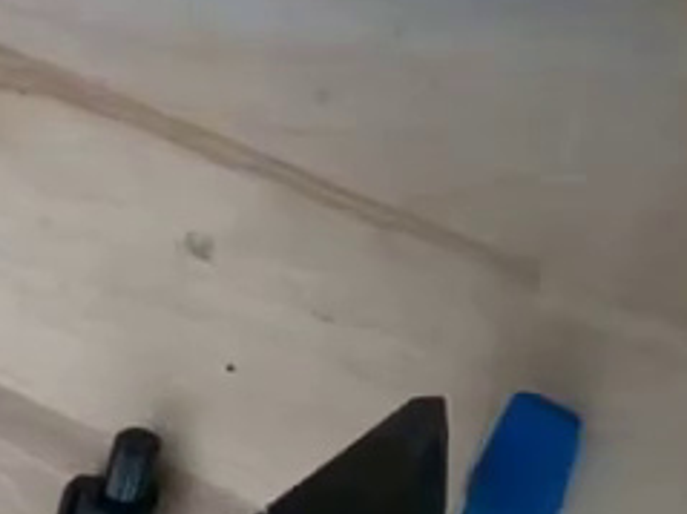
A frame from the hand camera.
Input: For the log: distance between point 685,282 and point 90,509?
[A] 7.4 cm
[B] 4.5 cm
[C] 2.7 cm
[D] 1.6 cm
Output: [A] 7.4 cm
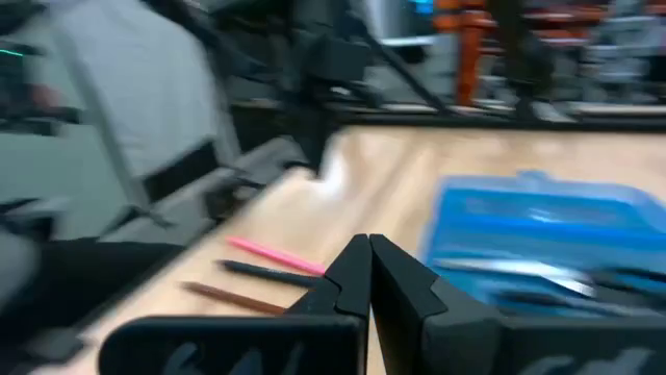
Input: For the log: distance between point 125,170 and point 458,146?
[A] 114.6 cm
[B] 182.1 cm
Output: [B] 182.1 cm
